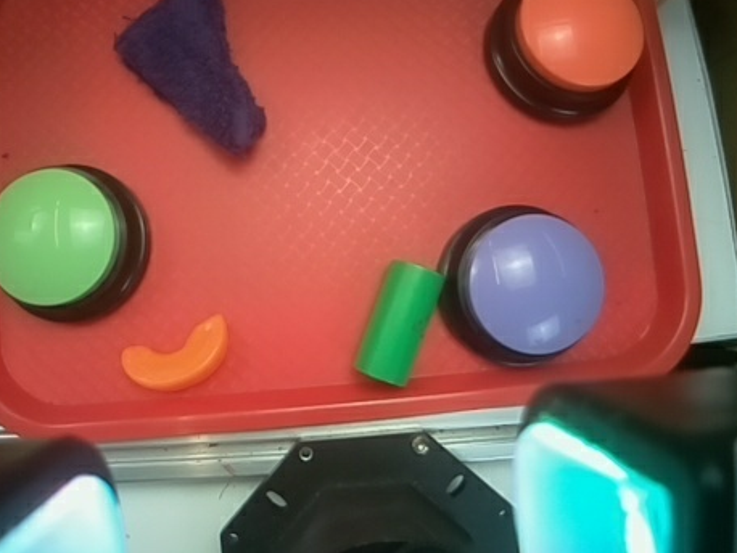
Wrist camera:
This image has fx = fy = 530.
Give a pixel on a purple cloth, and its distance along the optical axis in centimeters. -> (197, 55), 28.9 cm
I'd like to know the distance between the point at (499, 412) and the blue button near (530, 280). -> ~7.5 cm
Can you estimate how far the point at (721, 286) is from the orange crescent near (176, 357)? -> ~31.6 cm
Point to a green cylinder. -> (398, 322)
